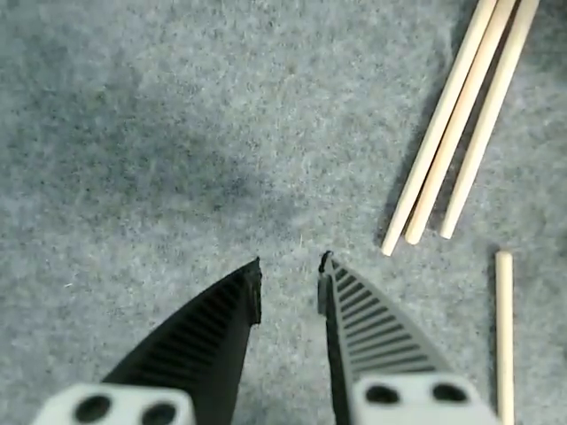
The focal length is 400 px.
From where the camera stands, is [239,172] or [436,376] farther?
[239,172]

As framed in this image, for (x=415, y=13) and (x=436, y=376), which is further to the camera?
(x=415, y=13)

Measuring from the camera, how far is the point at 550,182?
0.489 ft

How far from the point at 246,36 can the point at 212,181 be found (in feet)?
0.185

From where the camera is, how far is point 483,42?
141 mm

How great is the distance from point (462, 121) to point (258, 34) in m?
0.081

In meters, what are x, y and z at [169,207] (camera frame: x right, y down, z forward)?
(-0.046, -0.002, 0.163)

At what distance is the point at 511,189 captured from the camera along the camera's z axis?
0.151 meters

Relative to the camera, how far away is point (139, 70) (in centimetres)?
15.5

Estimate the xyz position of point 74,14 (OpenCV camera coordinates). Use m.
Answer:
(-0.080, -0.076, 0.154)

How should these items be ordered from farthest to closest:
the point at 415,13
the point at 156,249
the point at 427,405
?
the point at 156,249 → the point at 415,13 → the point at 427,405

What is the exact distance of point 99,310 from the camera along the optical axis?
17.2 centimetres

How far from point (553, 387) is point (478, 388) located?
0.098 feet

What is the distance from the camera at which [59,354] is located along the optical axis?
17.7 centimetres

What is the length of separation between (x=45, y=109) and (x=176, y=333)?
0.388ft

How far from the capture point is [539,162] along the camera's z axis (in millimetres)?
148

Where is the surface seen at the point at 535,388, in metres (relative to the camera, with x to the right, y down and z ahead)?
(0.103, 0.071, 0.163)

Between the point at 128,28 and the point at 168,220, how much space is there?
7.5cm

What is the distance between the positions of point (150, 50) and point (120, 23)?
15mm

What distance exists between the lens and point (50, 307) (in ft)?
0.571

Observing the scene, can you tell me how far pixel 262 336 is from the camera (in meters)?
0.169

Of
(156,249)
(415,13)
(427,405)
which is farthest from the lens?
(156,249)

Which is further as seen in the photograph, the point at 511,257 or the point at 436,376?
the point at 511,257
